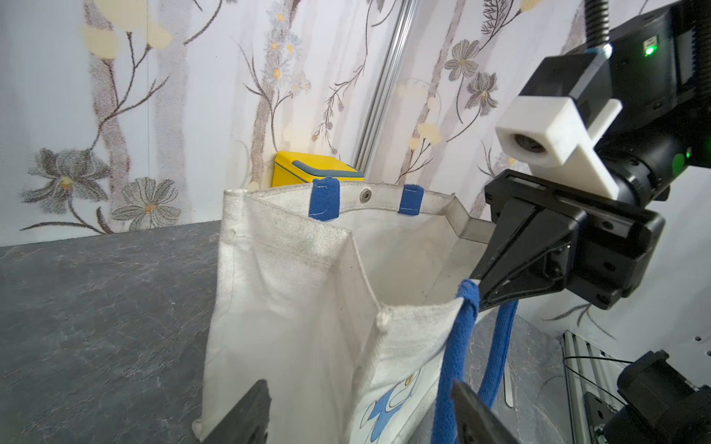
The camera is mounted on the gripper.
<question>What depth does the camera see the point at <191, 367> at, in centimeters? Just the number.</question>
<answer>26</answer>
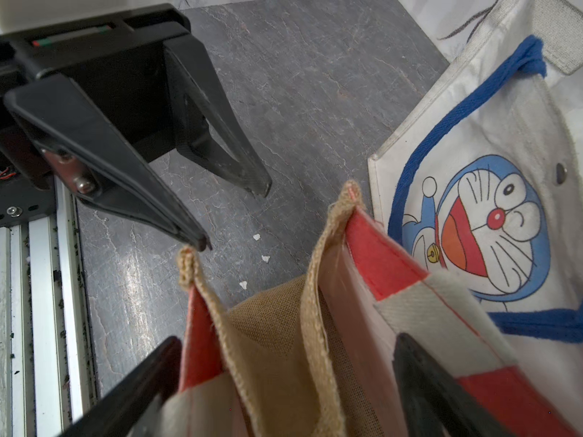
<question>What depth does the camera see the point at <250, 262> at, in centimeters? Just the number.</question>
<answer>32</answer>
